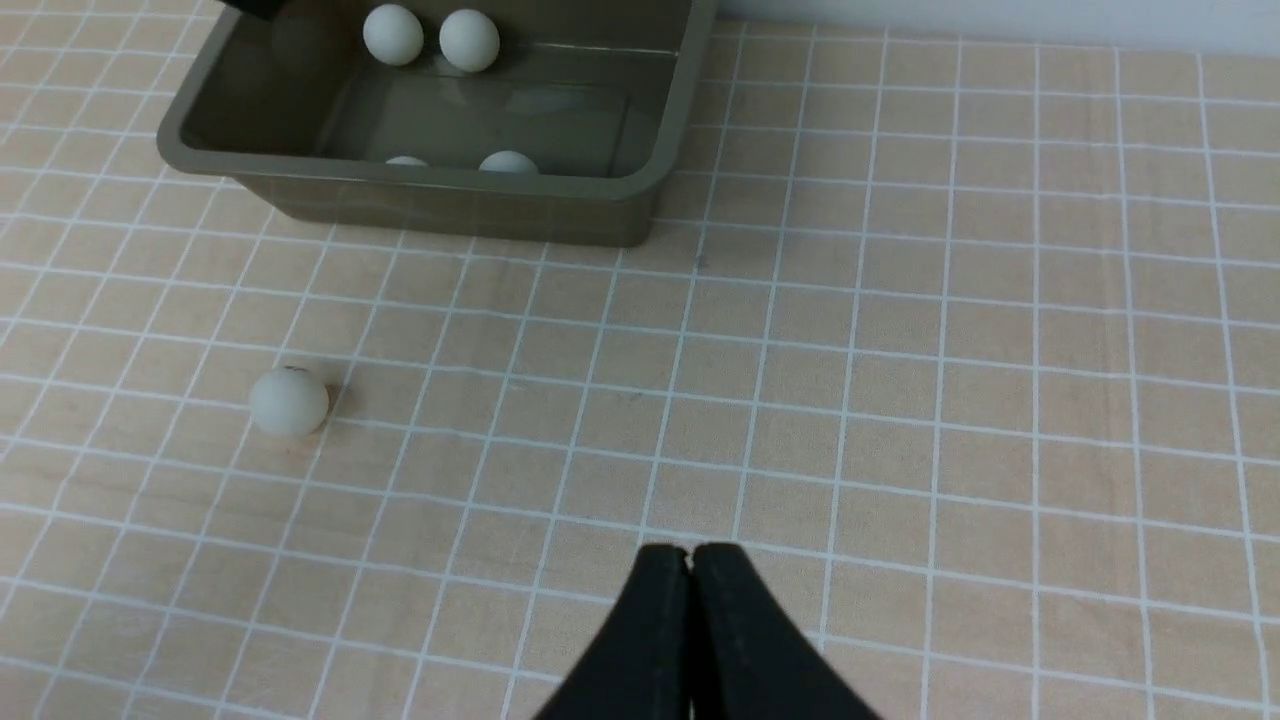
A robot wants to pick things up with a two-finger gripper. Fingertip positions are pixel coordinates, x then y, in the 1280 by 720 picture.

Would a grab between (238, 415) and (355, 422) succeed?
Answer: Yes

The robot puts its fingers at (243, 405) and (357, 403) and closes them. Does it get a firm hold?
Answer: Yes

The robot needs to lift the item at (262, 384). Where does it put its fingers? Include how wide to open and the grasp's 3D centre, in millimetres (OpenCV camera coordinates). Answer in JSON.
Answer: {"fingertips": [[258, 449], [339, 373]], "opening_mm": 60, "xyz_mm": [-205, 20, 518]}

